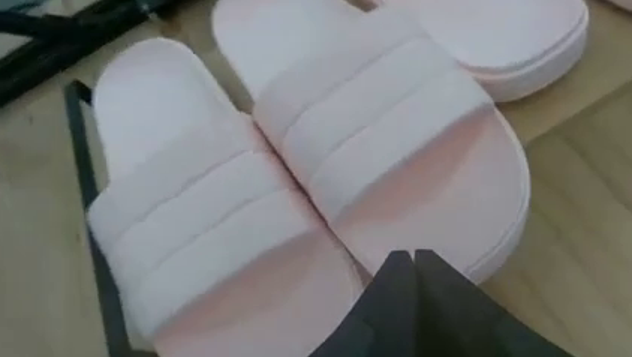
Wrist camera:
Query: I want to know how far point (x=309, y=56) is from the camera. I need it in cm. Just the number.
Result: 23.1
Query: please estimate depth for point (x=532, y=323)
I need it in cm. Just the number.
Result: 32.9
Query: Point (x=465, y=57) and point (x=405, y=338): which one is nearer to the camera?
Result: point (x=405, y=338)
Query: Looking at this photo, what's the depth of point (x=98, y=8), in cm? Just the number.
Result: 70.7
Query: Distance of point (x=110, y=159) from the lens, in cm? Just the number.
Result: 29.2
